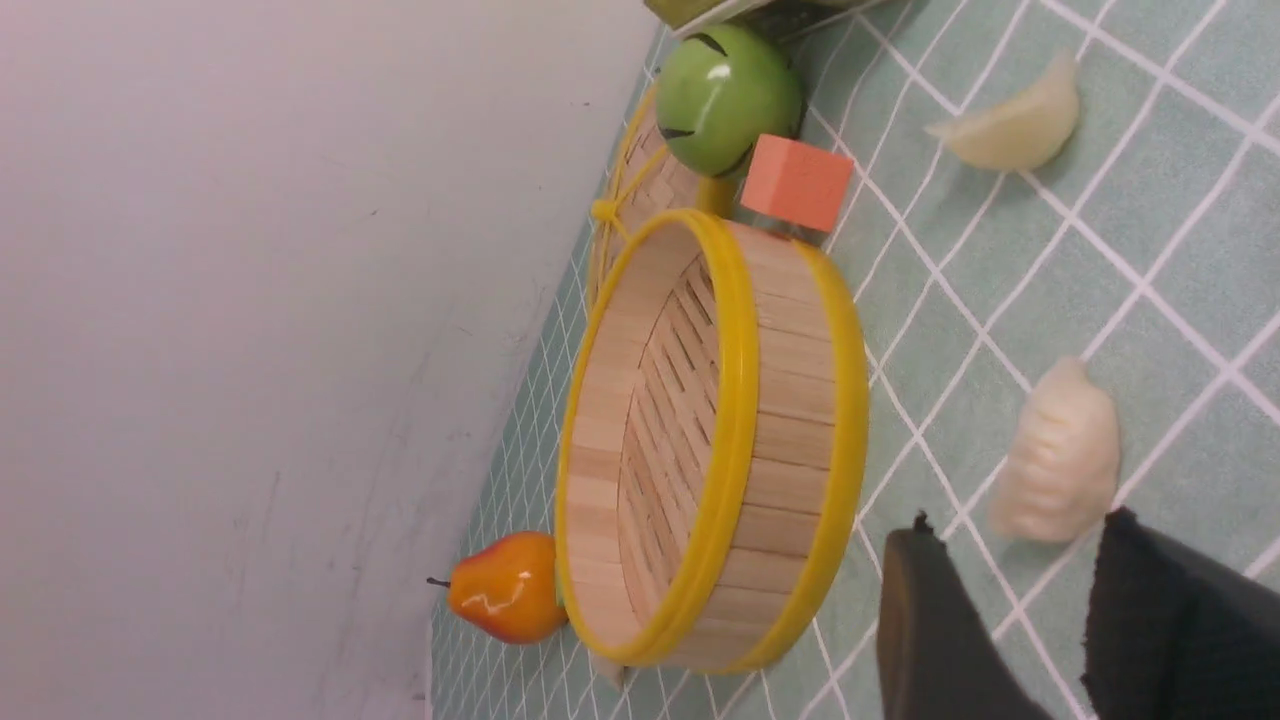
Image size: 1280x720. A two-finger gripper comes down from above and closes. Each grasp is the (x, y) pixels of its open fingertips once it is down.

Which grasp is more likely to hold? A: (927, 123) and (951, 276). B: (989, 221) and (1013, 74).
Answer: B

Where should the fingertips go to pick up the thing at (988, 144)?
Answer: [[1020, 86], [1034, 195]]

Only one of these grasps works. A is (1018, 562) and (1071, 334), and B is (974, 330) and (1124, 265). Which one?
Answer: A

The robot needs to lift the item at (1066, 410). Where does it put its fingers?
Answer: [[1016, 414], [1120, 522]]

